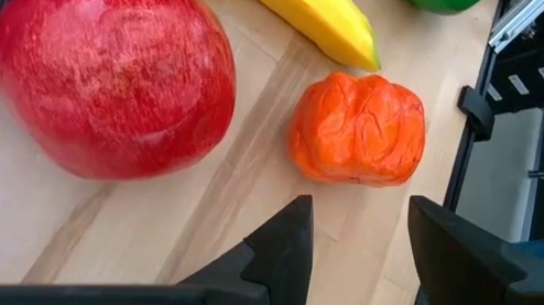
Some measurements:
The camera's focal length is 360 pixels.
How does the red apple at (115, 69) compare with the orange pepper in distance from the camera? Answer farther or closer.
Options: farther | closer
closer
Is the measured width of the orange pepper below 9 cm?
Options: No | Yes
Yes
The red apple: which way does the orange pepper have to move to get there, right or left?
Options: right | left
left
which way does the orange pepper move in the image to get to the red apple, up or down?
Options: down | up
up
